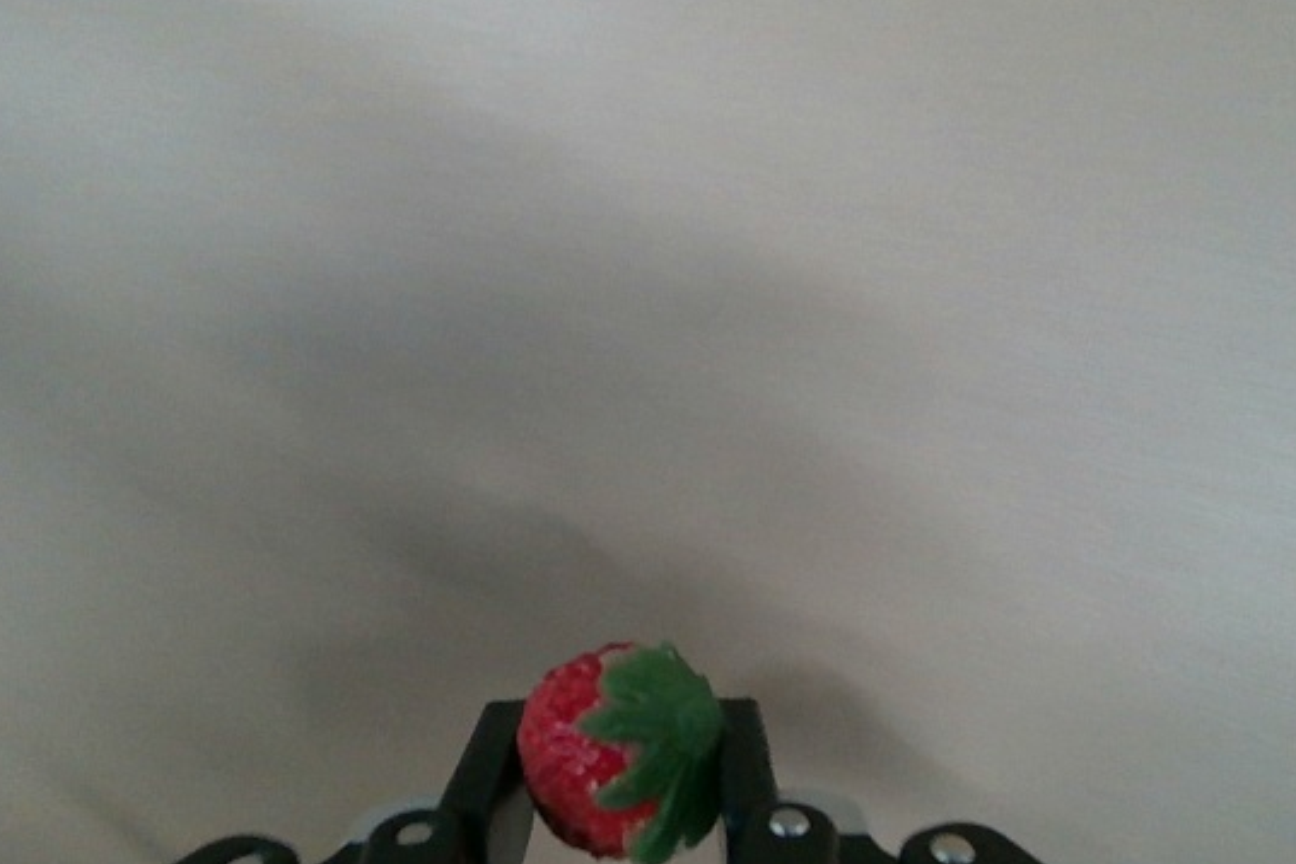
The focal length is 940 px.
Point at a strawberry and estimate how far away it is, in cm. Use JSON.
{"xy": [621, 722], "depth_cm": 13.8}
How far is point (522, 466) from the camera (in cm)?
20.8
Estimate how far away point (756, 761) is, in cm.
13.6
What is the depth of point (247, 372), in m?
0.224
